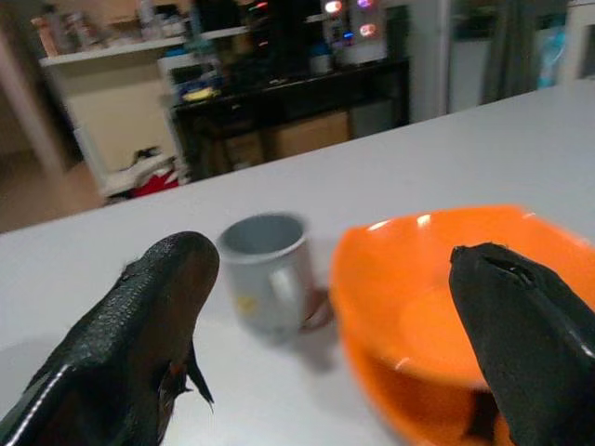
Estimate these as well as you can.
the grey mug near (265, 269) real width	2.8 inches
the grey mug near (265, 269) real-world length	4.3 inches
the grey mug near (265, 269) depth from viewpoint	11.1 inches
